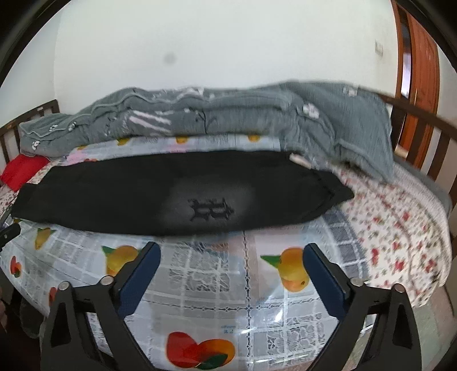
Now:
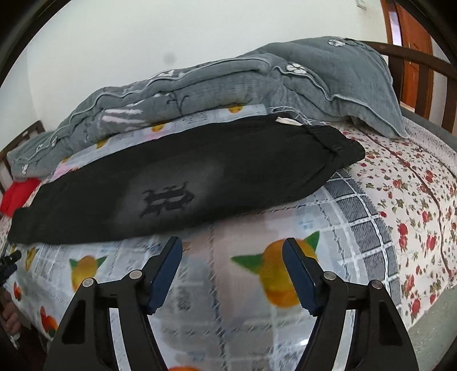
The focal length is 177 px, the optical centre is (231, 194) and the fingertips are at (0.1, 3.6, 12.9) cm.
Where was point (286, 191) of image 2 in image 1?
[297, 216]
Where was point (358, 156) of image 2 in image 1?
[348, 198]
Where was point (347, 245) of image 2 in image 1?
[334, 256]
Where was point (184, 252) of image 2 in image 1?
[224, 249]
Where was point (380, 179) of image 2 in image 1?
[363, 215]
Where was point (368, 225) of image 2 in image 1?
[349, 246]
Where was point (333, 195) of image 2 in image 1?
[327, 223]
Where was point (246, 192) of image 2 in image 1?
[271, 212]
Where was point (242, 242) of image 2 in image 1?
[266, 246]
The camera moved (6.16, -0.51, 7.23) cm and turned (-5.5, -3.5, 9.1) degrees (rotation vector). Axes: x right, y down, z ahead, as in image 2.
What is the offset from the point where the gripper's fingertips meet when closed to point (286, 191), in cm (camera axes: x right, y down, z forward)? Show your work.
Same point in image 1: (297, 216)
Lens distortion: too large to triangulate
Depth by eye ≈ 18.1 cm
Right of the camera = (x − centre x) × depth ÷ focal length = (286 − 231) × 18.1 ÷ 177 = 5.6 cm
Down from the camera = (y − centre y) × depth ÷ focal length = (191 − 194) × 18.1 ÷ 177 = -0.3 cm
From the fingertips = (right, down, depth) − fingertips = (5.6, -0.3, 18.1) − (0.1, 3.6, 12.9) = (5.5, -3.9, 5.2) cm
Would closing now pinch that exact spot? no
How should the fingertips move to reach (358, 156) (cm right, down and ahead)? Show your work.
Same point in image 1: (348, 198)
Lens distortion: too large to triangulate
Depth by eye ≈ 18.3 cm
Right of the camera ≈ 16.5 cm
Down from the camera ≈ -5.0 cm
From the fingertips = (right, down, depth) − fingertips = (16.5, -5.0, 18.3) − (0.1, 3.6, 12.9) = (16.4, -8.6, 5.4) cm
Would closing now pinch that exact spot? no
